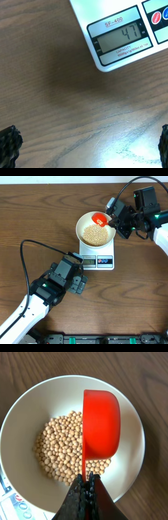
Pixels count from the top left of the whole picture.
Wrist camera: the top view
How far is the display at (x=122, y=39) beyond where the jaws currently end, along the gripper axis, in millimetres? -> About 119 mm along the axis.
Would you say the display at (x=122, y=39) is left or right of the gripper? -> Looks like right.
